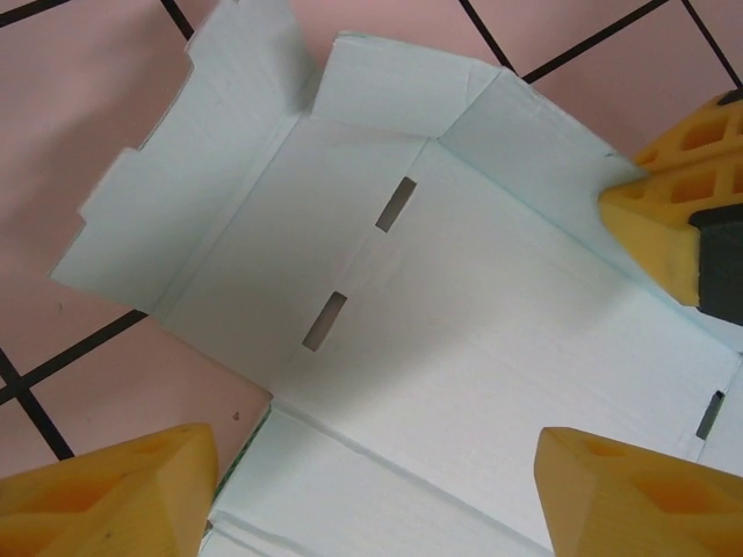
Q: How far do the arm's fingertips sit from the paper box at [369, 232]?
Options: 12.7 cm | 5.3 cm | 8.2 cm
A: 8.2 cm
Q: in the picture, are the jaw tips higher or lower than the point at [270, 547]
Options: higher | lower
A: higher
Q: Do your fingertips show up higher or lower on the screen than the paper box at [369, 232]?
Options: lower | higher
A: lower
